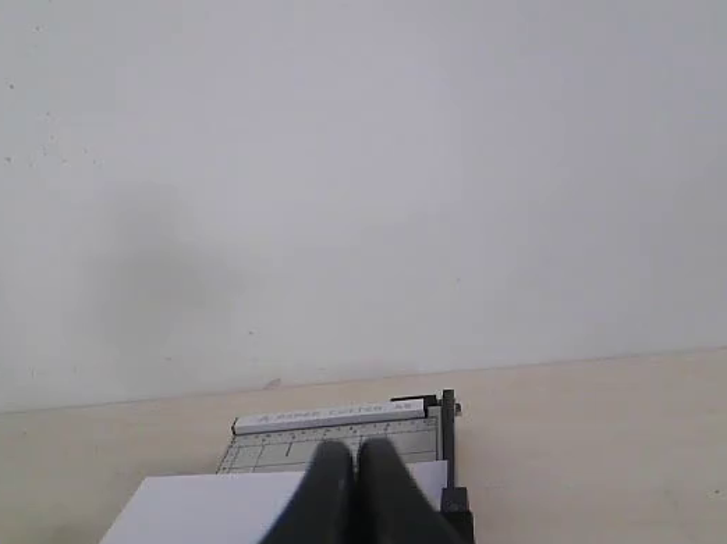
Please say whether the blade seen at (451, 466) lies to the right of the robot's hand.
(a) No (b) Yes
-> b
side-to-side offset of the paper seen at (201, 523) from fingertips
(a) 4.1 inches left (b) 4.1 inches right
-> a
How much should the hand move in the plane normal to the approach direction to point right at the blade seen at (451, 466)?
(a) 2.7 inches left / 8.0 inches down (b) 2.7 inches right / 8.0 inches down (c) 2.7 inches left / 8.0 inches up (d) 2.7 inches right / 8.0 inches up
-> b
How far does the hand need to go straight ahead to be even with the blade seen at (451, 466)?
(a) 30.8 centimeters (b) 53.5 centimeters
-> a
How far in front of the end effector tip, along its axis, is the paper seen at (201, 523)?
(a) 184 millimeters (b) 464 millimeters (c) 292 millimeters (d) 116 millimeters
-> c
